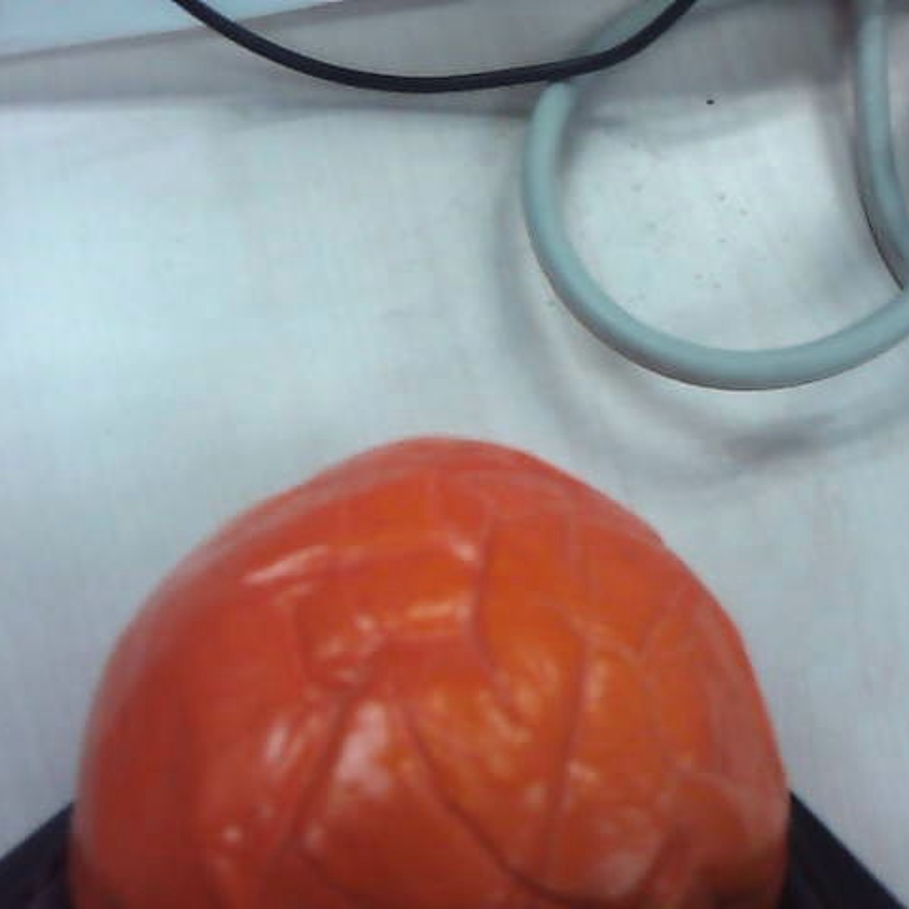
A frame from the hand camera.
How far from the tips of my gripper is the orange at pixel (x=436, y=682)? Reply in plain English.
Distance from the fingertips to the orange at pixel (x=436, y=682): 0.028 metres.
